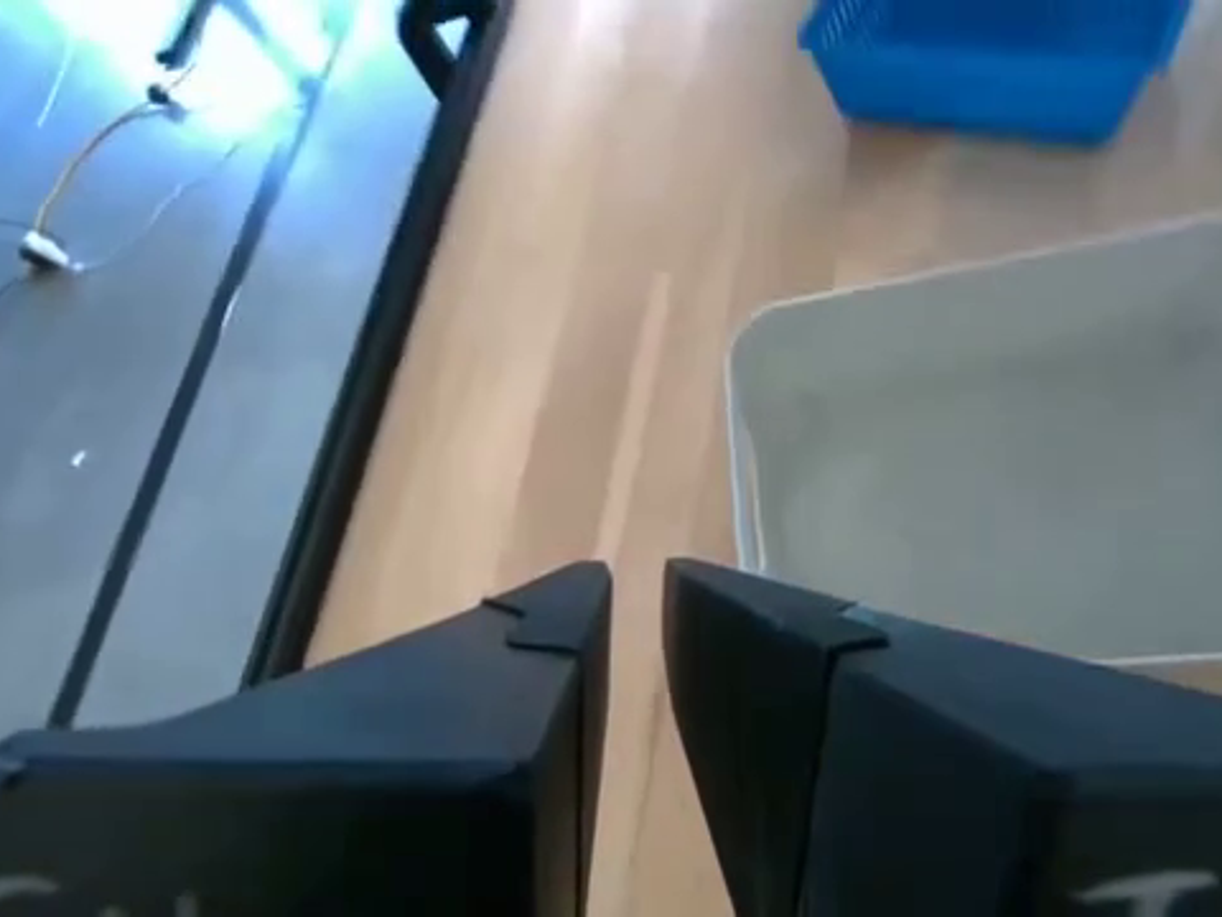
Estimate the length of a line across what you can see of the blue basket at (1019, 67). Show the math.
True size ≈ 14.0 cm
Edge pixels: (823, 71), (1149, 71)
Size in pixels = 1149 - 823 = 326 px
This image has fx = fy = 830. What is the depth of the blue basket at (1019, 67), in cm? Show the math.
Depth = focal length × true size / size in pixels = 830 × 14.0 / 326 = 35.6 cm
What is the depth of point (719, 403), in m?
0.412
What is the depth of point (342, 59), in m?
2.551
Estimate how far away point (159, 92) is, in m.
2.895
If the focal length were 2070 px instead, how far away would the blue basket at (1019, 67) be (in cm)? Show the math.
Depth = focal length × true size / size in pixels = 2070 × 14.0 / 326 = 88.9 cm
